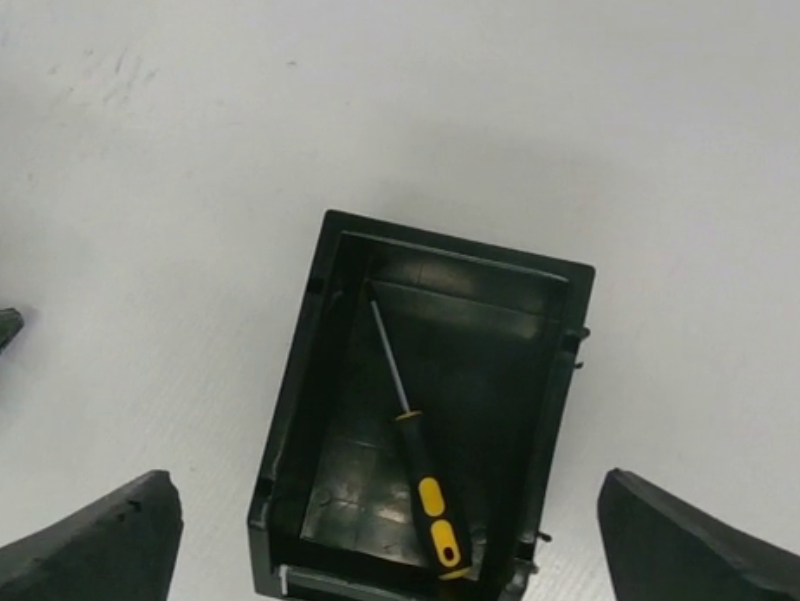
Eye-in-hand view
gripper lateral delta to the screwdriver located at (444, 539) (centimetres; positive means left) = -2.4
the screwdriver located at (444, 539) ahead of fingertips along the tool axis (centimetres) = 9.6
